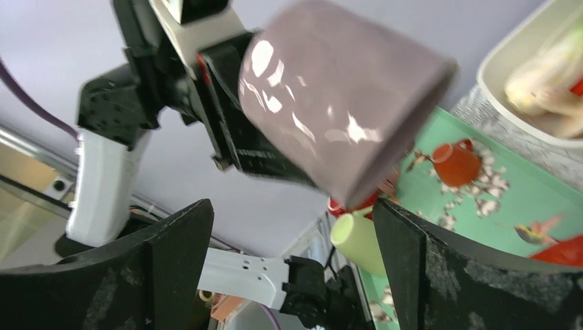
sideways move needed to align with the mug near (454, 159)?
Looks like 24.7cm right.
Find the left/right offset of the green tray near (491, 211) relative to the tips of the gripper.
Close to 27.3cm right.
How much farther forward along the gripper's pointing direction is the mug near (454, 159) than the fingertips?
About 22.0cm.
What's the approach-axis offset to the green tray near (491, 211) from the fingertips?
The green tray near (491, 211) is 13.4cm ahead.
